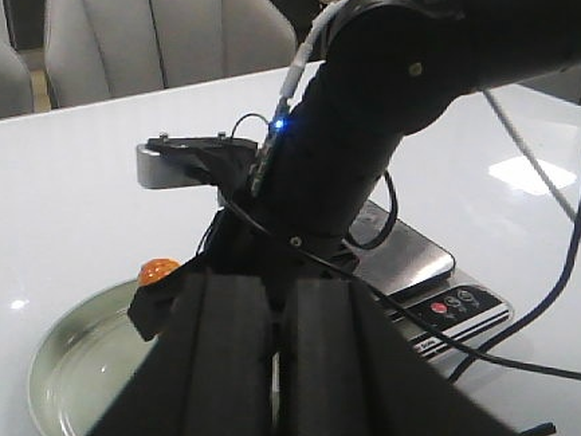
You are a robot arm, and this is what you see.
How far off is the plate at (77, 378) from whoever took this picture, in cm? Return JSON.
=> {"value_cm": 45.1}
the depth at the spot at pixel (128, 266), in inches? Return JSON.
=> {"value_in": 23.1}
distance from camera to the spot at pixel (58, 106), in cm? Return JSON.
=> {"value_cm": 108.7}
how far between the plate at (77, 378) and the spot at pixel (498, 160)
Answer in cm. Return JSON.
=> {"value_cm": 55.3}
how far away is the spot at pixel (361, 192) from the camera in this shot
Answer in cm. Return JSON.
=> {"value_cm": 33.6}
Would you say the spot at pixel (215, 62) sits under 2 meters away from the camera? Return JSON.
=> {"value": true}
